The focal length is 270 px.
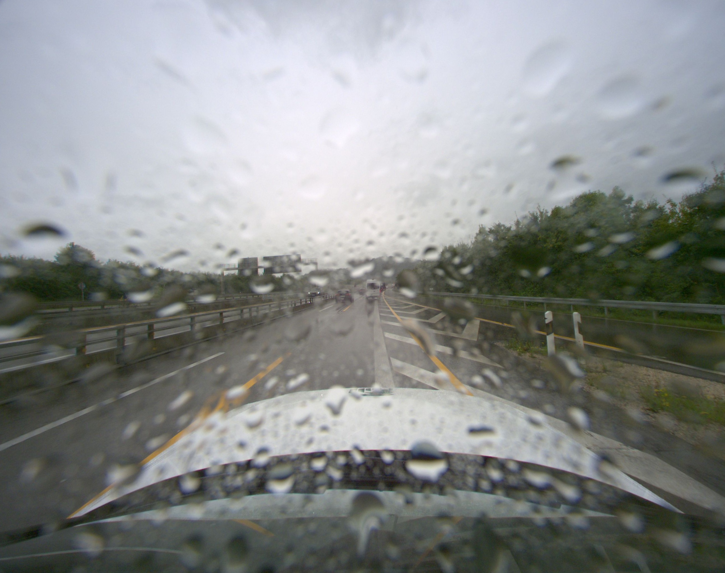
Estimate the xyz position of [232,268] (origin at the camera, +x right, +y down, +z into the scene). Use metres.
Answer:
(-32.10, -3.87, 64.70)

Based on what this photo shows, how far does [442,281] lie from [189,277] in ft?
170

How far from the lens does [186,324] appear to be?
7.74 metres

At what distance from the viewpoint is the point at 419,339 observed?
26.0 feet

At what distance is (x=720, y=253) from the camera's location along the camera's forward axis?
11946mm

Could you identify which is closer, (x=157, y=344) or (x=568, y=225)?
(x=157, y=344)

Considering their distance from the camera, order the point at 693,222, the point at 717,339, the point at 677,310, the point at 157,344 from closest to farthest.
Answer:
the point at 157,344 < the point at 677,310 < the point at 717,339 < the point at 693,222

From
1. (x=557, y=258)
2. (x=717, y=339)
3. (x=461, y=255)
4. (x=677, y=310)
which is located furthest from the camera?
(x=461, y=255)

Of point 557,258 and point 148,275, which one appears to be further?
point 148,275

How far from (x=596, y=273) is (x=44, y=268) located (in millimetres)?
54470

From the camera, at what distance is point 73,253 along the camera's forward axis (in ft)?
117

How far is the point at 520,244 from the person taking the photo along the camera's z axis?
24.7 m

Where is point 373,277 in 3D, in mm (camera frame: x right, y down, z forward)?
(782, -965, 33813)

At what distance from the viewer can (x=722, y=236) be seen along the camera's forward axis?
1262 centimetres

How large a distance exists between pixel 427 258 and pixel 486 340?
49.0 m

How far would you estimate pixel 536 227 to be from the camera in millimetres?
24074

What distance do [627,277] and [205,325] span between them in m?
20.3

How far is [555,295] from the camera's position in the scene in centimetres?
2011

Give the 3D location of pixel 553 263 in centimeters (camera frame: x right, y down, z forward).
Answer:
(1509, -171, 2207)

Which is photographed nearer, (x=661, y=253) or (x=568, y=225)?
(x=661, y=253)

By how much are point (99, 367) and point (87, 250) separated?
4765 cm

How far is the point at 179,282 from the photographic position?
54.8 metres

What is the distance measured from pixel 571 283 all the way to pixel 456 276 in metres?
19.8
